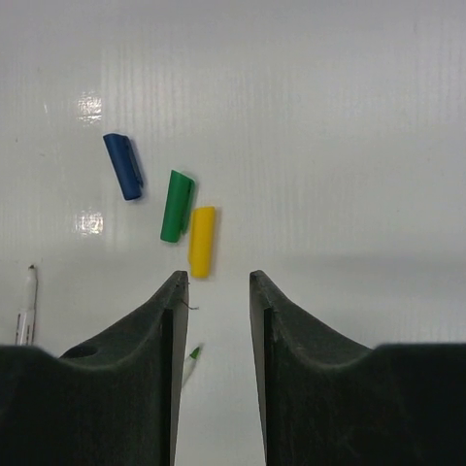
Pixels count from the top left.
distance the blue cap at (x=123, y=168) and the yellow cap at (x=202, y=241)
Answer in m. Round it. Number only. 0.07
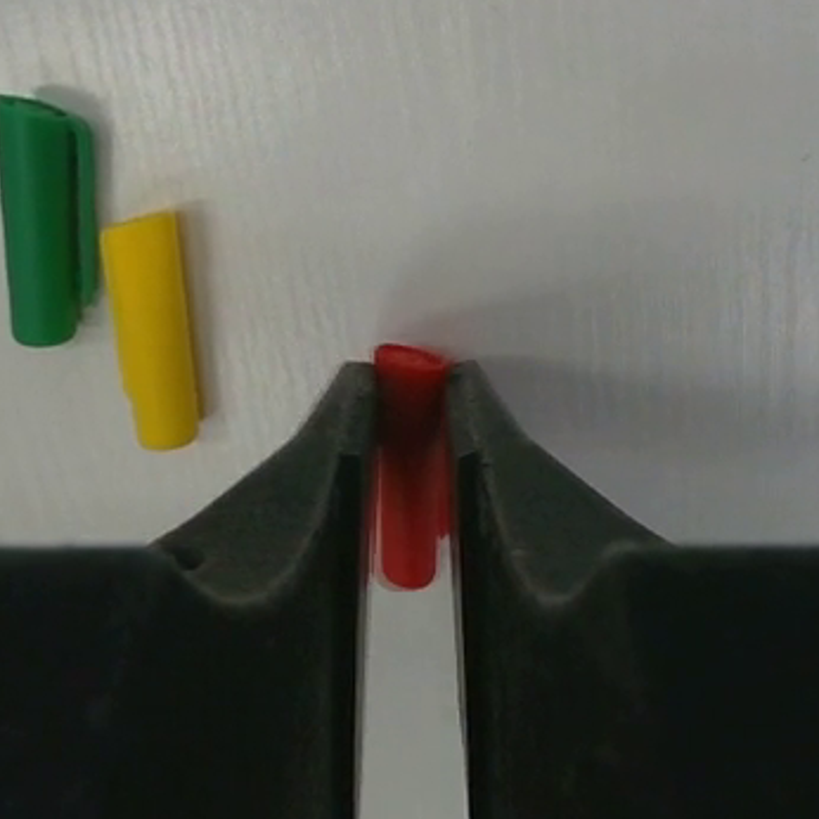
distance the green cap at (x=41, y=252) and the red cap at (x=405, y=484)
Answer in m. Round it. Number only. 0.07
